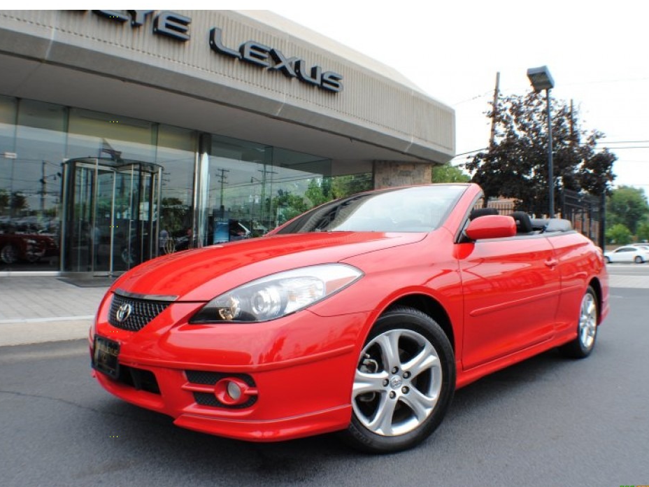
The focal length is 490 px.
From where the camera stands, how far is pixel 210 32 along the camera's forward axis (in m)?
9.28

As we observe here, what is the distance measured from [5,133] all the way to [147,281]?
399 inches

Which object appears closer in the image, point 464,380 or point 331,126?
point 464,380

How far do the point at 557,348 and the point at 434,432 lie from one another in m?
2.55

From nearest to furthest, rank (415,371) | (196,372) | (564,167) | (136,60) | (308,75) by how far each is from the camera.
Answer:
1. (196,372)
2. (415,371)
3. (136,60)
4. (308,75)
5. (564,167)

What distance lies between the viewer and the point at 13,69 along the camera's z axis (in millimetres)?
8468

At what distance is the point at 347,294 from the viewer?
7.15ft

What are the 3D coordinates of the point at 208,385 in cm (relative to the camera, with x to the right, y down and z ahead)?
(-48, 59, 203)

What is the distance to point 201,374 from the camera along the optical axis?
204cm

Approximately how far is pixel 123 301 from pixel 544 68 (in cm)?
1300

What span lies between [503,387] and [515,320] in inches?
25.2

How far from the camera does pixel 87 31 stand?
7856mm

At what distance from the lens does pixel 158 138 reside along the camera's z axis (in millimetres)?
12338

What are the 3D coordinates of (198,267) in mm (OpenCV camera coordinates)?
(-636, 122, 2474)

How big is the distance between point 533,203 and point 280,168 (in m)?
8.88

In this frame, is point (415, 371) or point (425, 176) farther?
point (425, 176)

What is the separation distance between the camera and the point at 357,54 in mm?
14834

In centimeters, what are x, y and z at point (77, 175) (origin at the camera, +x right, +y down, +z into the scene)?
(-558, -154, 1116)

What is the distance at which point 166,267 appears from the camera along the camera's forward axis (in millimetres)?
2653

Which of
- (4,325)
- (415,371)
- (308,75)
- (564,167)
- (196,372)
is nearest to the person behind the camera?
(196,372)

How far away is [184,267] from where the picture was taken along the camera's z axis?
8.37ft

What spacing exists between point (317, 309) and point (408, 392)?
2.34ft

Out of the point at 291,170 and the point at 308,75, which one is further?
the point at 291,170
